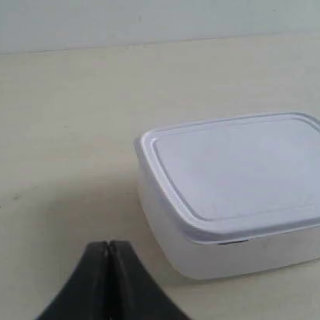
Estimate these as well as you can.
**Question:** How close are the fingertips to the container seen at (248, 190), distance-wise? I need it in inches. Number only.
**Answer:** 7.9

